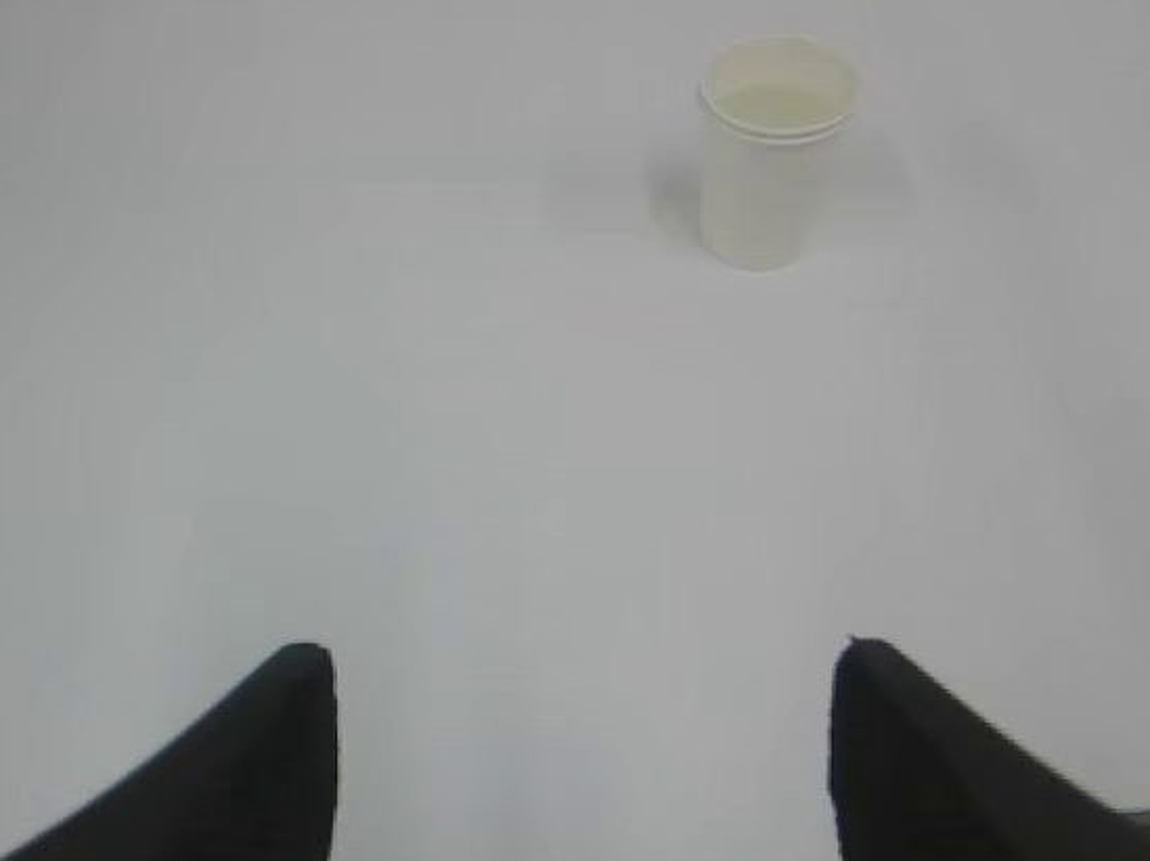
Operator: Depth estimate for the cup near column 778, row 95, please. Reply in plain English.
Robot: Looks like 45.9 centimetres.
Operator: Quick check: width of the cup near column 778, row 95? Reply in plain English.
Robot: I'd put it at 5.5 centimetres.
